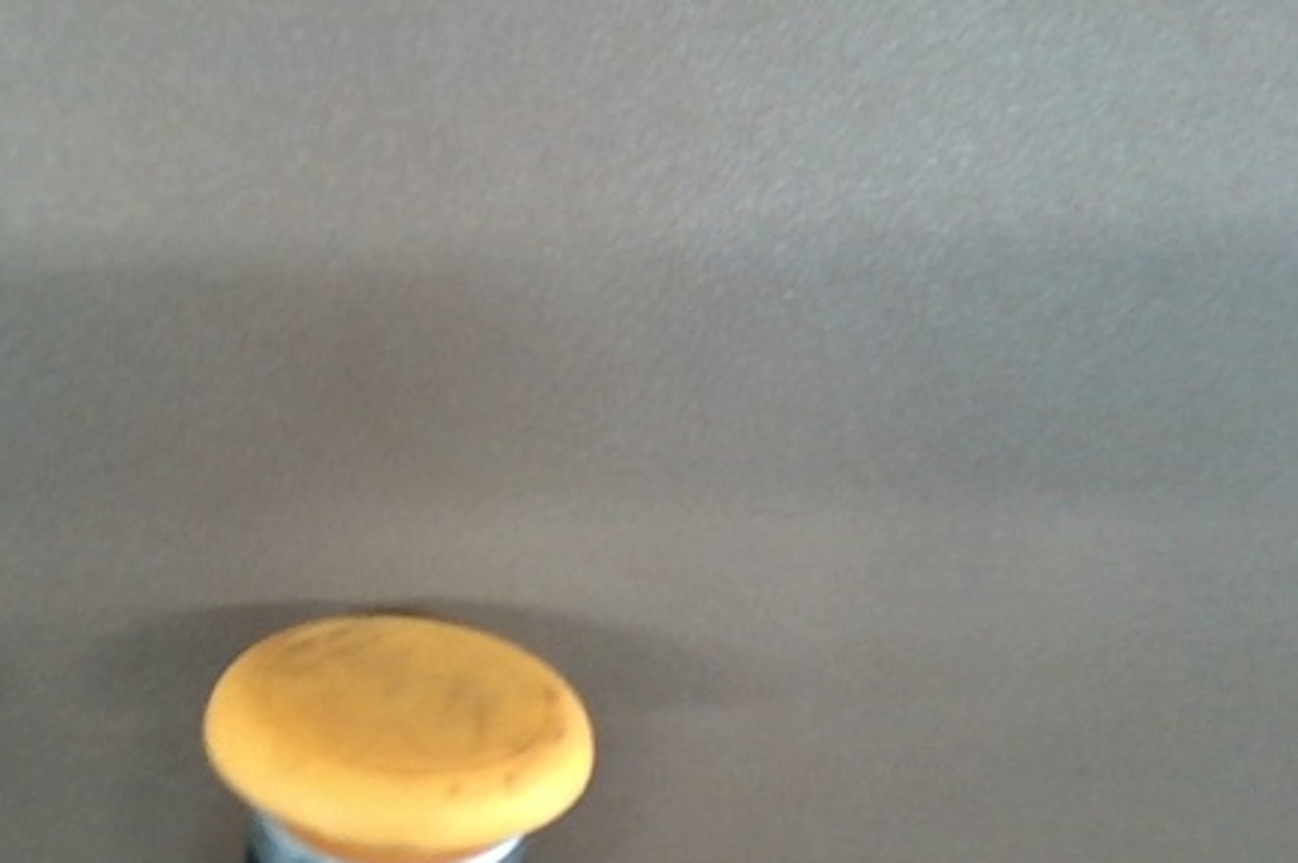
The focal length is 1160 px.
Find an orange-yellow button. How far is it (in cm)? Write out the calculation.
Location: (412, 742)
Edges: (206, 740), (590, 740)
Apparent span = 590 - 206 = 384 px
Real span ≈ 3.9 cm
Depth = focal length · real span / apparent span = 1160 · 3.9 / 384 = 11.8 cm
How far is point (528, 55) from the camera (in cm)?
12.5
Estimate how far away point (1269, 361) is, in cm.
13.9
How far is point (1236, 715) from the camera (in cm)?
15.2
